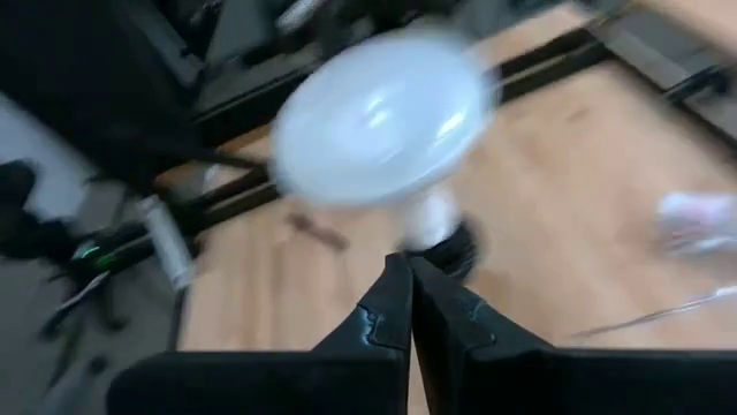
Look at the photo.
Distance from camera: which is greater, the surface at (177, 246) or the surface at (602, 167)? The surface at (177, 246)
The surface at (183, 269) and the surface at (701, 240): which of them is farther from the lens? The surface at (183, 269)
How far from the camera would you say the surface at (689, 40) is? 22.9in
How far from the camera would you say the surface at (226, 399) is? 1.4in
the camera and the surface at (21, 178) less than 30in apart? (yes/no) No
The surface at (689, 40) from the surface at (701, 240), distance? 15.8in
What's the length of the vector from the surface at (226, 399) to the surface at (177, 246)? 25.6in
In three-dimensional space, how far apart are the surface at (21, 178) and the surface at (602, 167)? 72.5in
